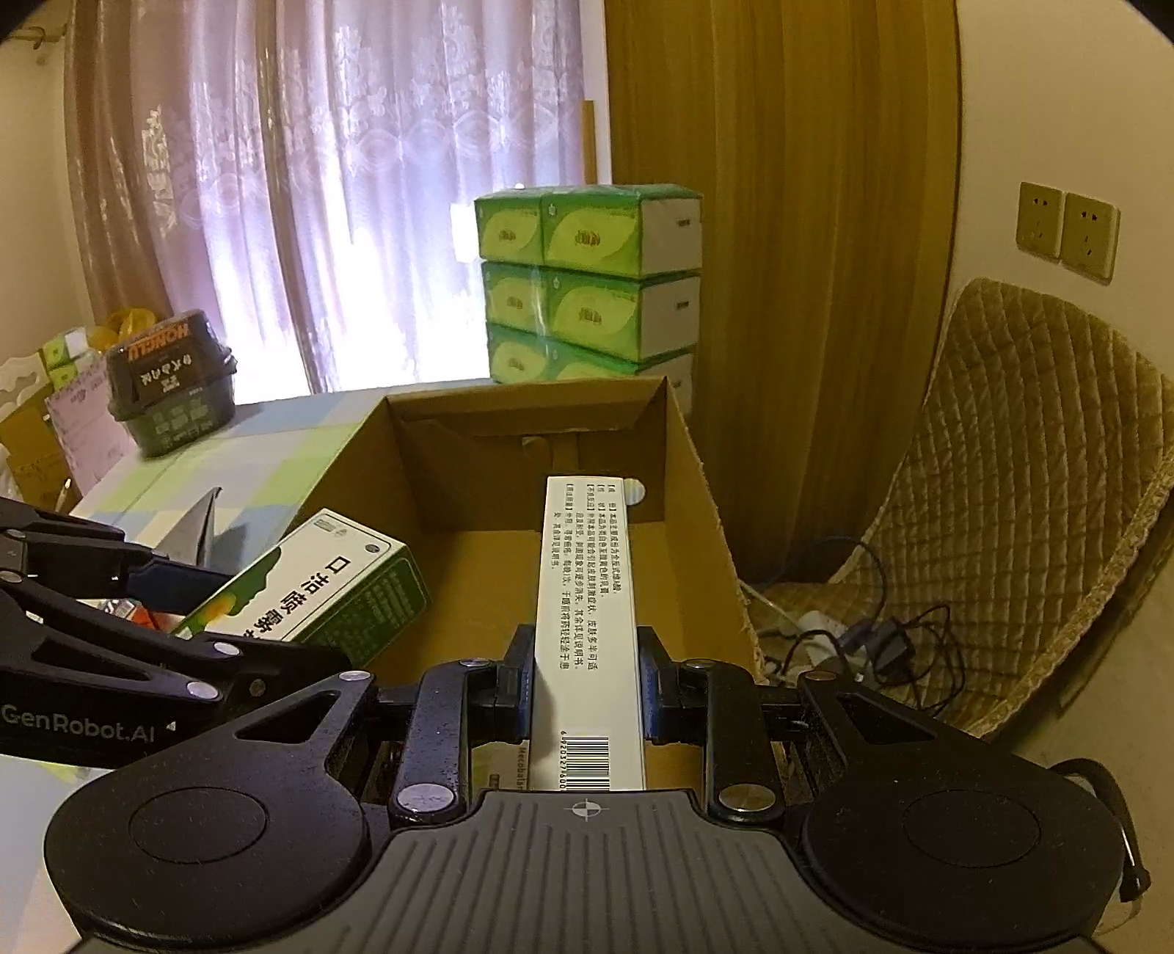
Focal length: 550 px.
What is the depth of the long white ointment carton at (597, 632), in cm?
12.7
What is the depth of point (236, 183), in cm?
115.3
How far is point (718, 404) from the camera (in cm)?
76.4
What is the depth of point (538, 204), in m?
0.51
